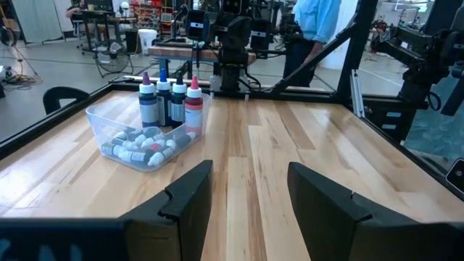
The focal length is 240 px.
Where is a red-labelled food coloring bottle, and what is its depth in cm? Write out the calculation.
Location: (193, 100)
Endpoints: (193, 75), (193, 131)
Size in pixels = 131 − 75 = 56 px
True size ≈ 11.3 cm
Depth = focal length × true size ÷ size in pixels = 240 × 11.3 ÷ 56 = 48.4 cm
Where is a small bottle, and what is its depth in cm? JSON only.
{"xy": [147, 97], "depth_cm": 48.2}
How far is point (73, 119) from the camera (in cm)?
56.2
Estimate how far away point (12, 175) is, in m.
0.367
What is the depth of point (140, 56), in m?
4.333
